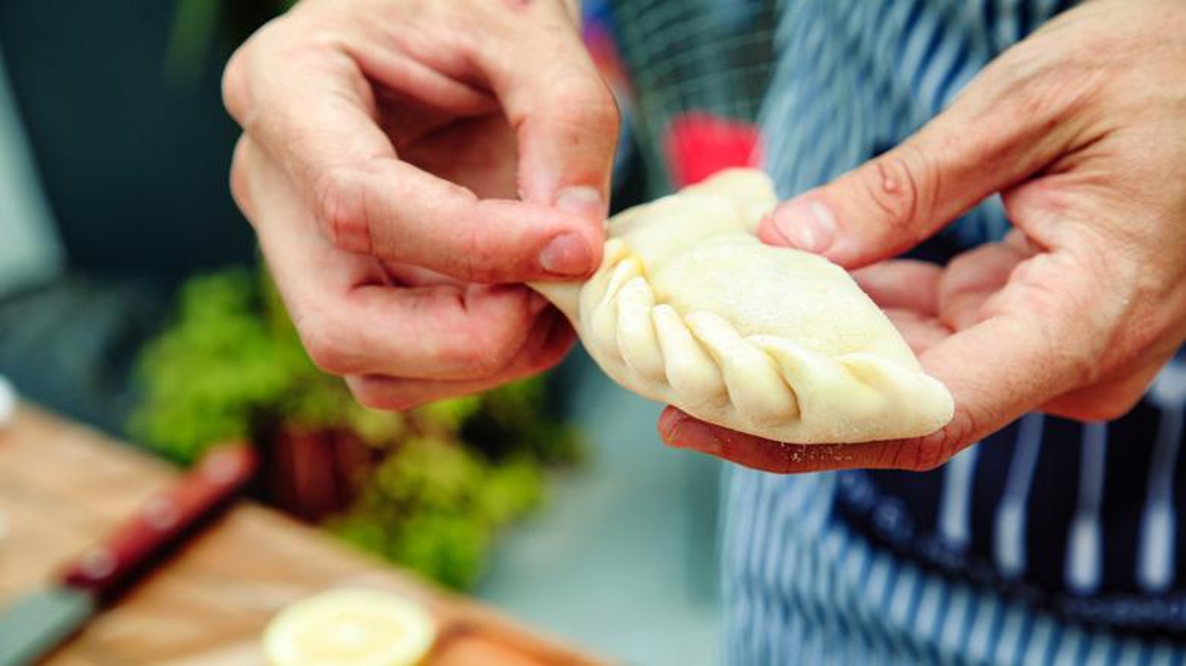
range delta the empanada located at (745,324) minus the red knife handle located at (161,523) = -7 in
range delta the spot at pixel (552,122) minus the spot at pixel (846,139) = -4 in
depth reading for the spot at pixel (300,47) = 11 in
